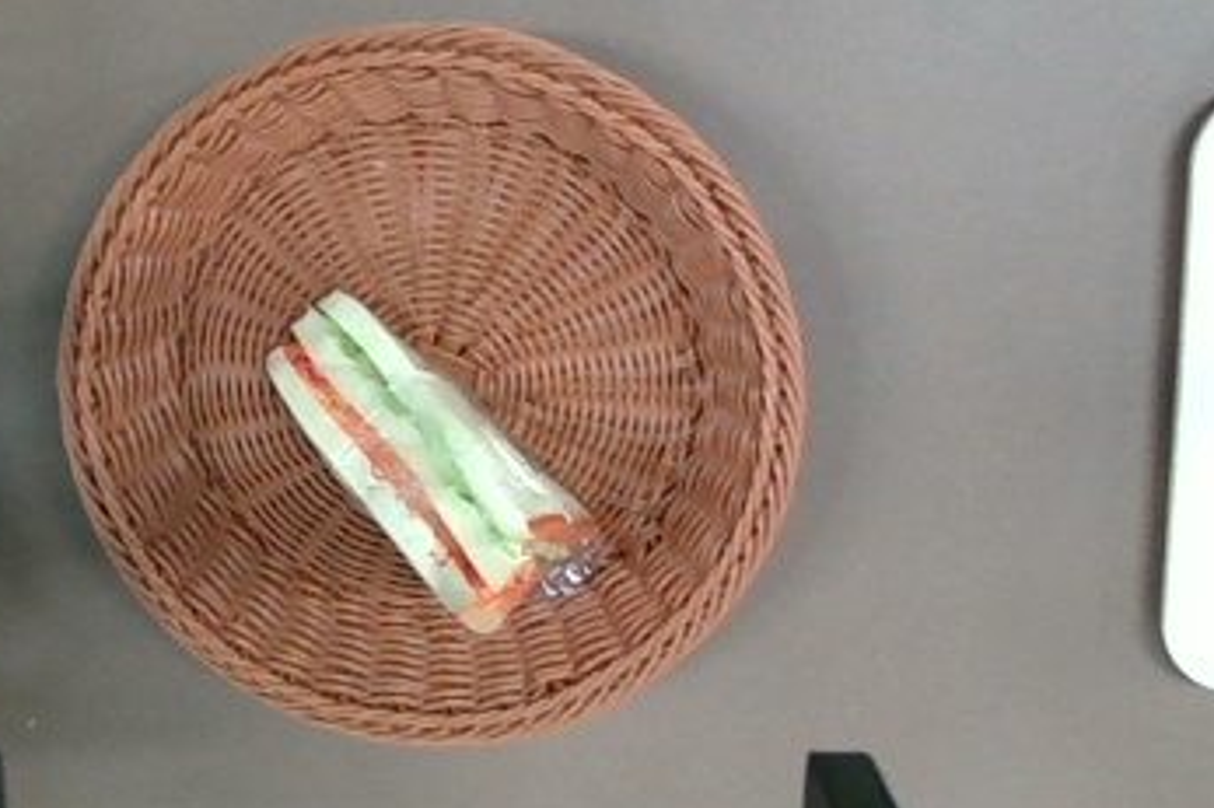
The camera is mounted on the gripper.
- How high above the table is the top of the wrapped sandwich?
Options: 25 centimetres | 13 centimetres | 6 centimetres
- 13 centimetres
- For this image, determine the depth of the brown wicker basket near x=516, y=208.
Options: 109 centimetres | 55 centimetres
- 55 centimetres
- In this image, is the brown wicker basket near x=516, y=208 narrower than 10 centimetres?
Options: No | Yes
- No
